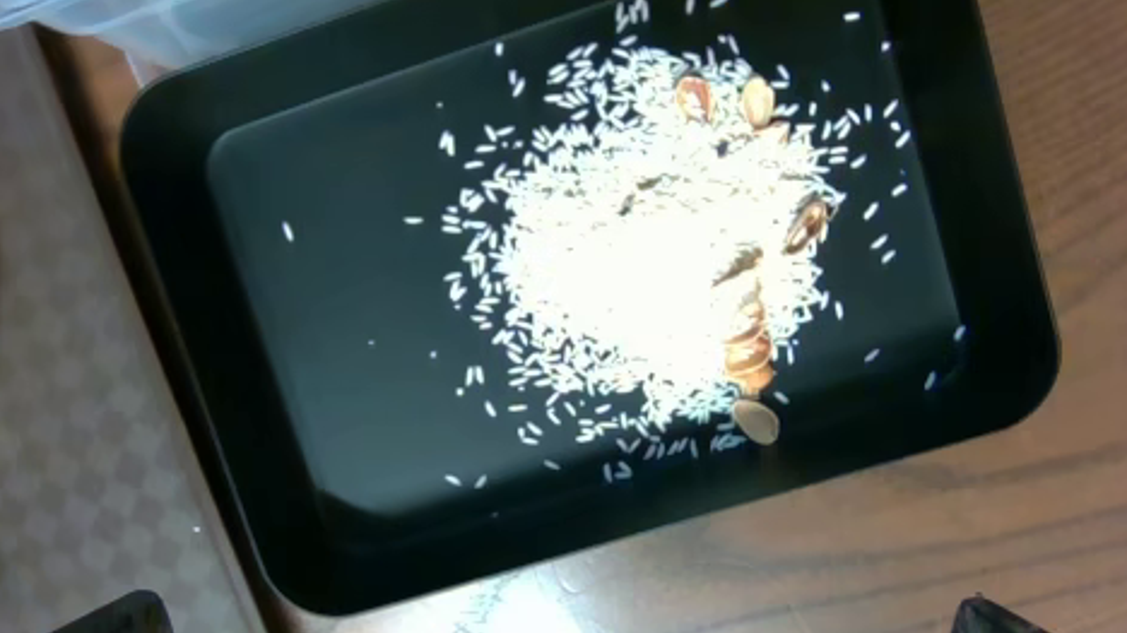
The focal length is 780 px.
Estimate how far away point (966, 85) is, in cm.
25.0
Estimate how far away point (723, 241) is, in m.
0.283
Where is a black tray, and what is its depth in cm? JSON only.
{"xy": [280, 138], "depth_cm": 28.7}
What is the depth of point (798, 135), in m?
0.278
